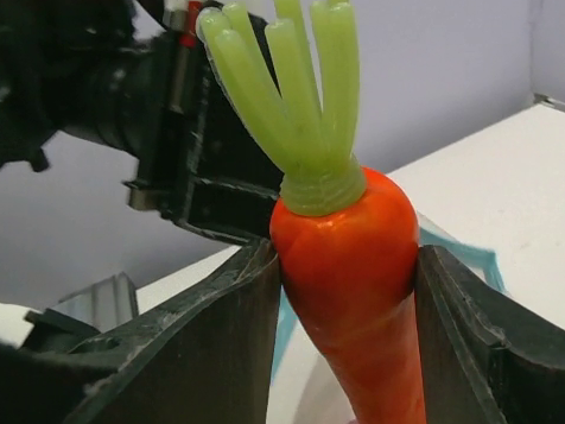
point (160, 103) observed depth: 23.3cm.
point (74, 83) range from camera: 28.9cm.
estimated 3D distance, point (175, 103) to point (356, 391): 14.5cm.
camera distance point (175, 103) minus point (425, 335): 10.9cm.
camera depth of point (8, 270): 73.0cm.
